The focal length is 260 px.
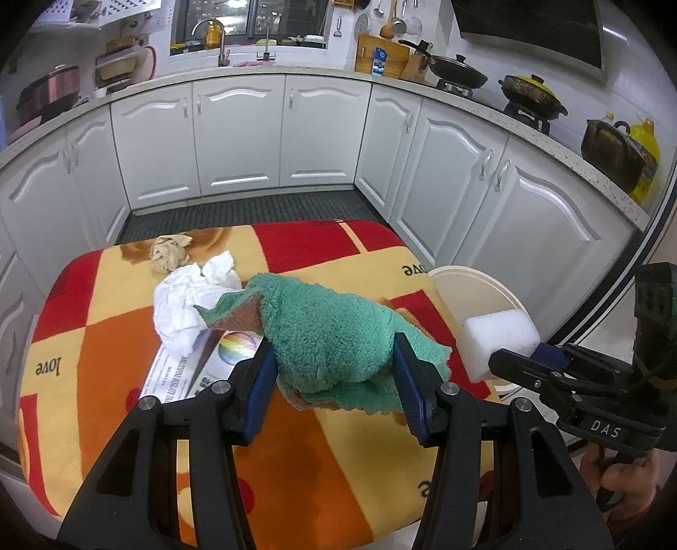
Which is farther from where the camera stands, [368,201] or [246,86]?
[368,201]

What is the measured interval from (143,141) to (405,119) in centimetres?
127.1

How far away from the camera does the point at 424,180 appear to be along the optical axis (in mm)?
968

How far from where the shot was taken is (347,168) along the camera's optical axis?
148.2 cm

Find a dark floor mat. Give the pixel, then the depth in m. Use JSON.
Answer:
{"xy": [254, 207], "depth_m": 1.337}

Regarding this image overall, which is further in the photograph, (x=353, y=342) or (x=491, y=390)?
(x=491, y=390)

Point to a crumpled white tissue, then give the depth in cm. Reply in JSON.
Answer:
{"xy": [186, 305], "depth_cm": 22.3}

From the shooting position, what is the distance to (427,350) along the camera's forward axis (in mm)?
126

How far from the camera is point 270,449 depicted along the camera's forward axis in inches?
6.77

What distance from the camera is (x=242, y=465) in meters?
0.157

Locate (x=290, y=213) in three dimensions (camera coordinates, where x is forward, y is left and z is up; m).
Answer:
(1.337, 0.239, 0.335)

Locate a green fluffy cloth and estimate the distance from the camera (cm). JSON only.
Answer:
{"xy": [334, 330], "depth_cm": 10.4}

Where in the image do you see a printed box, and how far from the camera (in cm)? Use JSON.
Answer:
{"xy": [212, 364], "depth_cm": 18.9}

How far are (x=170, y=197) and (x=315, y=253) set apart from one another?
51.05 inches

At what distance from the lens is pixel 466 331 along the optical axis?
16.2 cm

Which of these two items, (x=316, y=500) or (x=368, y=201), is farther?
(x=368, y=201)

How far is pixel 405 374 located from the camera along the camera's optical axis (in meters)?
0.088

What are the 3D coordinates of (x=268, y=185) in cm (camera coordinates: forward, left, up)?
(139.2, 38.4, 52.1)

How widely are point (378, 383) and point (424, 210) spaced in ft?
3.316

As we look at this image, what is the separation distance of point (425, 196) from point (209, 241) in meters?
0.891

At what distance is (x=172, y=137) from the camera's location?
3.197ft

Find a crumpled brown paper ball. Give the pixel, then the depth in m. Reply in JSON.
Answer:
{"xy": [169, 254], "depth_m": 0.258}
